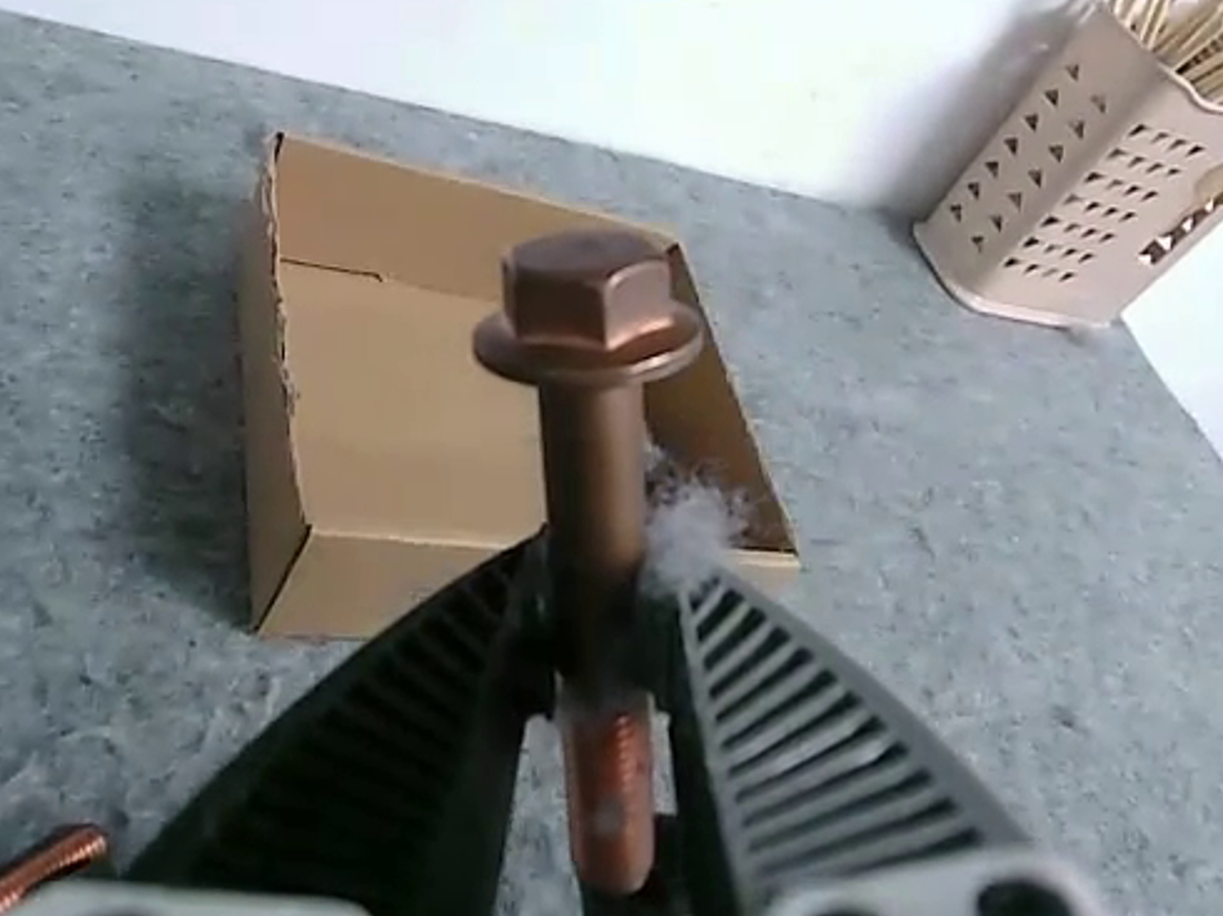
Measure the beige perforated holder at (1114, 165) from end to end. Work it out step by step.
Real span ≈ 15.8 cm
Opposite edges: (1003, 316), (1189, 88)
Span in the image = √((1189 - 1003)² + (316 - 88)²) = 294 px
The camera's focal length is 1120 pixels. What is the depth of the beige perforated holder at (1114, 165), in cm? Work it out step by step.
Depth = focal length · real span / span in the image = 1120 · 15.8 / 294 = 60.2 cm
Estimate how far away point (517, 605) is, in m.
0.118
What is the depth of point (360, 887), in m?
0.083
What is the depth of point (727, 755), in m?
0.094
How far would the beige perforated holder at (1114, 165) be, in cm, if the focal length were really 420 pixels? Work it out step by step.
Depth = focal length · real span / span in the image = 420 · 15.8 / 294 = 22.6 cm
